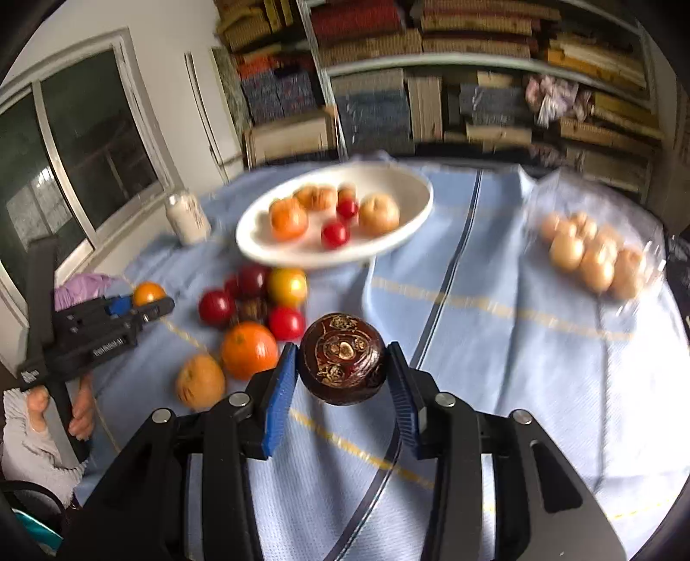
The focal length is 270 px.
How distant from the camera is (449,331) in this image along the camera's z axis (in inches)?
7.63

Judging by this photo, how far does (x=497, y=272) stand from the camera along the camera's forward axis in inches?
8.54

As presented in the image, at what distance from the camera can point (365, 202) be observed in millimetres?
279

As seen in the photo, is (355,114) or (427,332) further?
(355,114)

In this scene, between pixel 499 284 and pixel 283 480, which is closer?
pixel 283 480

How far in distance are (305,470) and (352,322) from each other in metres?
0.106

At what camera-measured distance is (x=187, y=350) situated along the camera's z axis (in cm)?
23.5

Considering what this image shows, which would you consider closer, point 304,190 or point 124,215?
point 304,190

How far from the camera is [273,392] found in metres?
0.079

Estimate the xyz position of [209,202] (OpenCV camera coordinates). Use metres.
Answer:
(-0.322, -0.200, 0.574)

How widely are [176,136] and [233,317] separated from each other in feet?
4.877

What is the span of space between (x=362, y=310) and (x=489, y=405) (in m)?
0.124

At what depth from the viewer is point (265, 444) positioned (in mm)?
61

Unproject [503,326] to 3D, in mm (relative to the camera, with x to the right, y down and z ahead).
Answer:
(130, 34, 181)

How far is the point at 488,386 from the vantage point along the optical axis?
152 mm

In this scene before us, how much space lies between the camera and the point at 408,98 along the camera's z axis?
3.535ft

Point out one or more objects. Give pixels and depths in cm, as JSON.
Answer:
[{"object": "dark brown scarred fruit", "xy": [341, 360], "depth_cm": 10.4}]

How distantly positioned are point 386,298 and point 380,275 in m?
0.033
